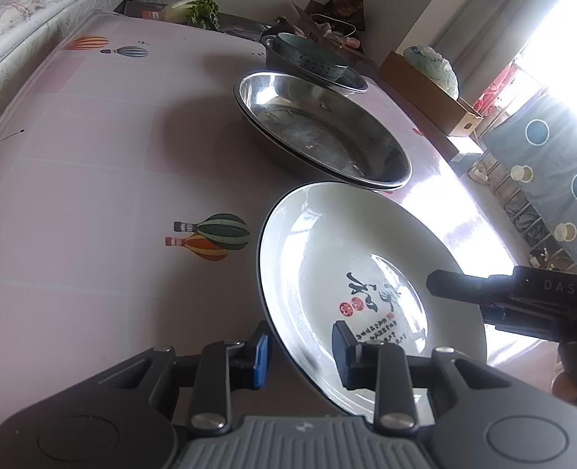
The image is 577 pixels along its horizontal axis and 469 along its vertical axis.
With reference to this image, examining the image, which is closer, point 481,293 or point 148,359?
point 148,359

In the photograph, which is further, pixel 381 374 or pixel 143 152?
pixel 143 152

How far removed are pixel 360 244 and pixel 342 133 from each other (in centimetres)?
19.2

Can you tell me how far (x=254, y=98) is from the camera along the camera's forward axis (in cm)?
30.7

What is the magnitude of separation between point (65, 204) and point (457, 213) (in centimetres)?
43.6

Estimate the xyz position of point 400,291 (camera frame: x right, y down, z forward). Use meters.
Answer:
(0.080, 0.040, 0.218)

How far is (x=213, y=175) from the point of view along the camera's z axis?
237 mm

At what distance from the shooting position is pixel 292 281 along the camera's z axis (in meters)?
0.18

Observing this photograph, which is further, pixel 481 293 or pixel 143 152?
pixel 143 152

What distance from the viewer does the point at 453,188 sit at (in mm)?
446

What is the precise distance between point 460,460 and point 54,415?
0.09m

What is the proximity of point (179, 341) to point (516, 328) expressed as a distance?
8.44 inches

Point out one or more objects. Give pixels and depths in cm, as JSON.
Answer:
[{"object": "pink checked tablecloth", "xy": [86, 154], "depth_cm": 19.6}]

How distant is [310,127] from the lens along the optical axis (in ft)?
1.14

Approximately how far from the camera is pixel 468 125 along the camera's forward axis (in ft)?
3.34

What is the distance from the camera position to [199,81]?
12.90 inches

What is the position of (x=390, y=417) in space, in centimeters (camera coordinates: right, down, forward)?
(2.2, 3.9, 5.8)

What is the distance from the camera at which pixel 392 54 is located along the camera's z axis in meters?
1.02
